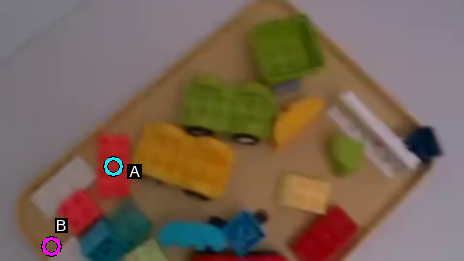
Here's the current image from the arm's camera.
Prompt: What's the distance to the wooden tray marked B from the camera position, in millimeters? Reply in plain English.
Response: The camera sees the wooden tray marked B at a depth of 378 mm.

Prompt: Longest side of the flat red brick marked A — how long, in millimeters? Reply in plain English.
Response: Judging from the image, the flat red brick marked A is about 66 mm long.

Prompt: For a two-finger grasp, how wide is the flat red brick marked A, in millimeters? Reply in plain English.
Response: In reality, the flat red brick marked A is 33 mm wide.

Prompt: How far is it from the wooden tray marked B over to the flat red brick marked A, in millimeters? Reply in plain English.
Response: As the crow flies, the wooden tray marked B to the flat red brick marked A is 100 mm.

